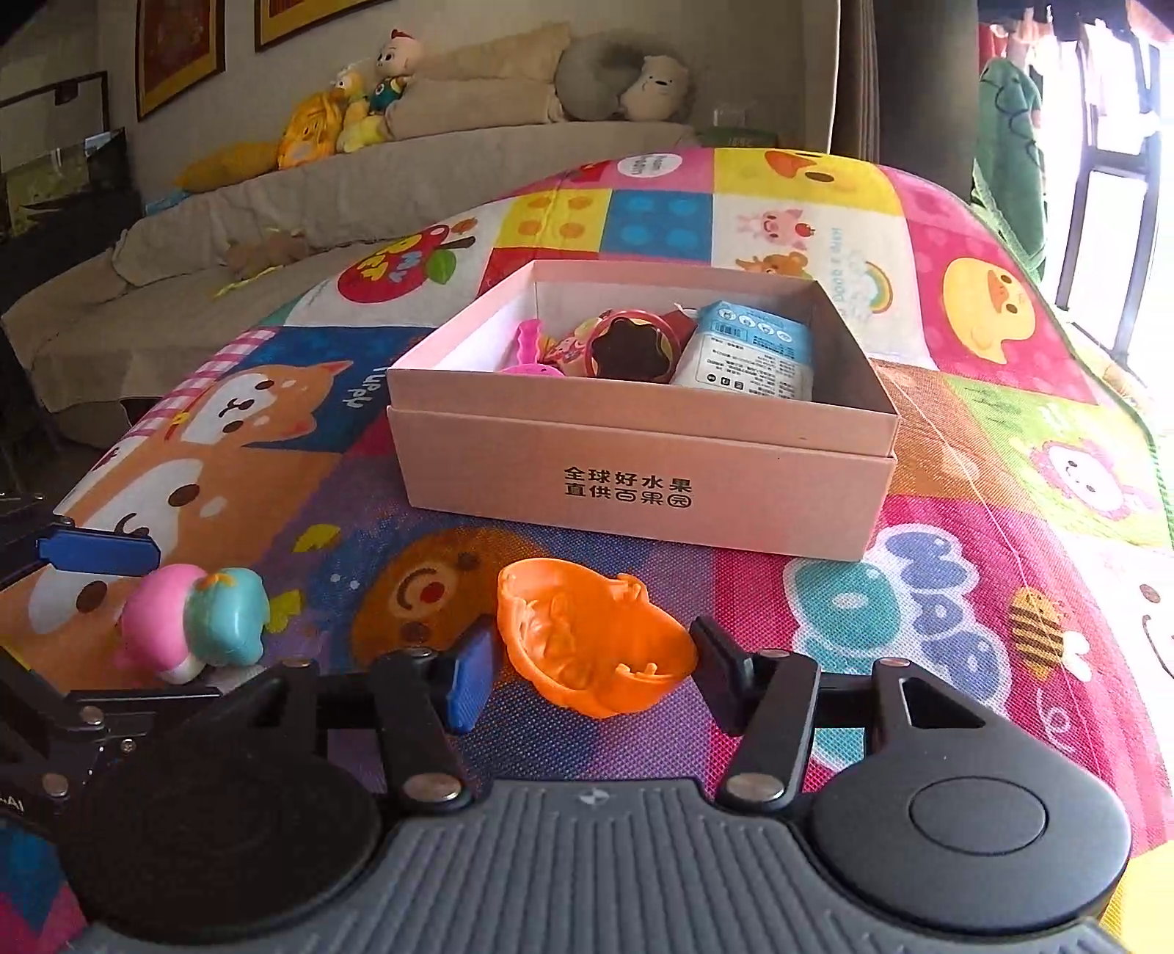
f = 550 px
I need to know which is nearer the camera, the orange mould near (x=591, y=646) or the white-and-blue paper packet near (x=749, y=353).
The orange mould
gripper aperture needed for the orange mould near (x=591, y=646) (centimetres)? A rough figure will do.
3 cm
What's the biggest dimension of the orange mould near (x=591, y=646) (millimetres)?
45 mm
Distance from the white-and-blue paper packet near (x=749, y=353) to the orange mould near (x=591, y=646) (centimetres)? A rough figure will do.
17 cm
